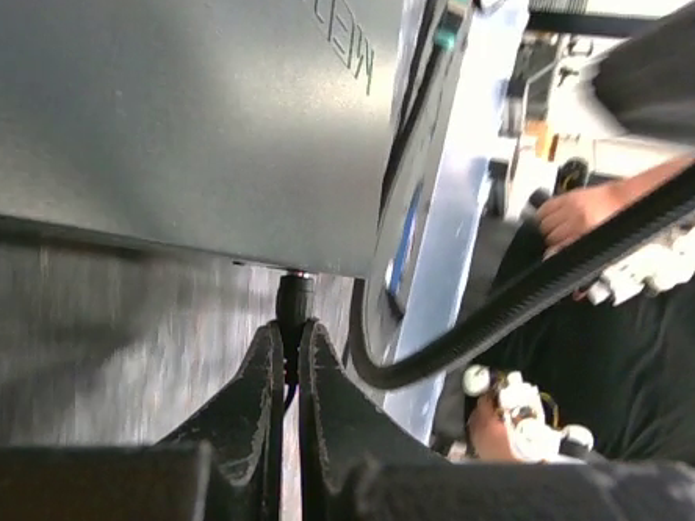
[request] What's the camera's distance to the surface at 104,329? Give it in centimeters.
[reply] 11.7 centimeters.
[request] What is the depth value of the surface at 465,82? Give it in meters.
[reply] 0.482 meters.
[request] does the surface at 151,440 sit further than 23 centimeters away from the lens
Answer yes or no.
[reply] No.
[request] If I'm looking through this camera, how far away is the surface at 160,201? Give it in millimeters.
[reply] 80 millimeters.
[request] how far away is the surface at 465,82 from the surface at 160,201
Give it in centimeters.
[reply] 43.7 centimeters.
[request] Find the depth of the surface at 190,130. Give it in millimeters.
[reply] 82 millimeters.
